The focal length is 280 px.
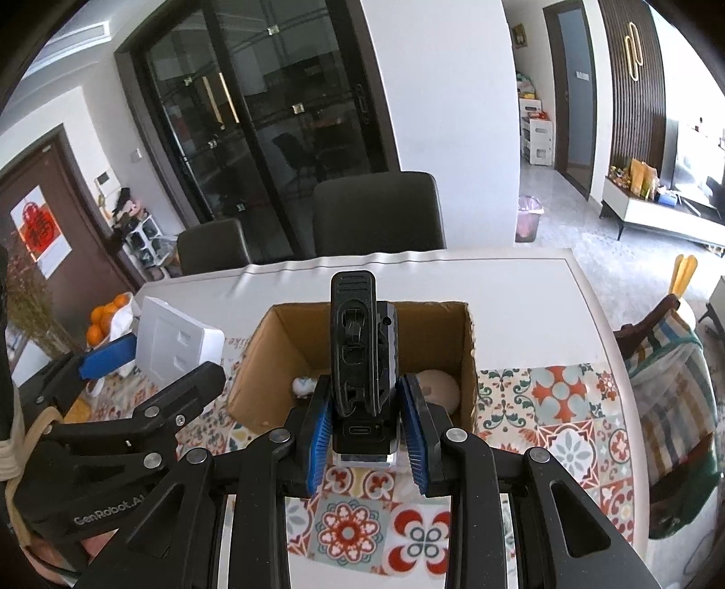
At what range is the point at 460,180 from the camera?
1.197 m

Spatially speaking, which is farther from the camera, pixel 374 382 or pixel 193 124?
pixel 193 124

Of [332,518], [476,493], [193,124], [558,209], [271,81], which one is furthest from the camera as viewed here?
[558,209]

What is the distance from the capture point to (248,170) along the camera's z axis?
1455mm

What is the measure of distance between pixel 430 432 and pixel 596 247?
220.1 cm

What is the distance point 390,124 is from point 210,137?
1.154 meters

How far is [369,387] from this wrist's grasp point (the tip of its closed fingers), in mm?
39

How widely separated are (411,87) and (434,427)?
4.287 ft

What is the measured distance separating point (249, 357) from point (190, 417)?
198 mm

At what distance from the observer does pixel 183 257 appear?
2.737 feet

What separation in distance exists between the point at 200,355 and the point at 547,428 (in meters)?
0.380

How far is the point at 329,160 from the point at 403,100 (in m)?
0.536

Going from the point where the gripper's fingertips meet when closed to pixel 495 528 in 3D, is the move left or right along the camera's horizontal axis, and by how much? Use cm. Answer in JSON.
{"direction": "right", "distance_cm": 2.6}

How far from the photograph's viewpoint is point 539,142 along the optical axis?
237.0 centimetres

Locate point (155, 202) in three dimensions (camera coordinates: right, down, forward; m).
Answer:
(-1.569, -0.815, 1.520)

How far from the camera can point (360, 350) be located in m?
0.091

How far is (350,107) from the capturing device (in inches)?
43.17

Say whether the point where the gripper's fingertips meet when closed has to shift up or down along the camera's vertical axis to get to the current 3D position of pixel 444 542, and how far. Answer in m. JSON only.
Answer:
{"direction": "down", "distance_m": 0.224}

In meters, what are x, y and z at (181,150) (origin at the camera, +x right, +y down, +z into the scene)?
(-1.258, -1.100, 1.354)

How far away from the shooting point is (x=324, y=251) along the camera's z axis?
81.3 cm

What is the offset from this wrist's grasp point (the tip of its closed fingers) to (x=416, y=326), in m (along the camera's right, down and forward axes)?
(0.053, -0.021, 0.173)

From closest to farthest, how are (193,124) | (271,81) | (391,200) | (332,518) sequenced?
(332,518) < (391,200) < (271,81) < (193,124)

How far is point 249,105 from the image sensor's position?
1.110 meters

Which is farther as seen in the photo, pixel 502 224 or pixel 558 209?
pixel 558 209

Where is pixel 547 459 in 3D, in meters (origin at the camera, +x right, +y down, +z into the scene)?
(0.051, 0.042, 0.059)

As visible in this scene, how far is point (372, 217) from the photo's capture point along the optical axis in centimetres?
73.4

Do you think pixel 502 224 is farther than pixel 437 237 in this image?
Yes
